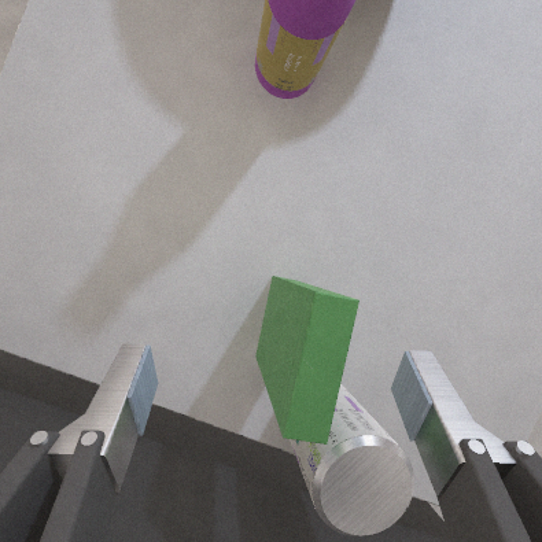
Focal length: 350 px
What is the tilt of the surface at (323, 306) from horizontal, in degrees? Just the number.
0
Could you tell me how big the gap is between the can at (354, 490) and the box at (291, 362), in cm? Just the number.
2.4
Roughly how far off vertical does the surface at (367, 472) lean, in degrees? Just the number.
90
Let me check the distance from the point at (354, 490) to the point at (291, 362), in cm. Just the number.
9.5
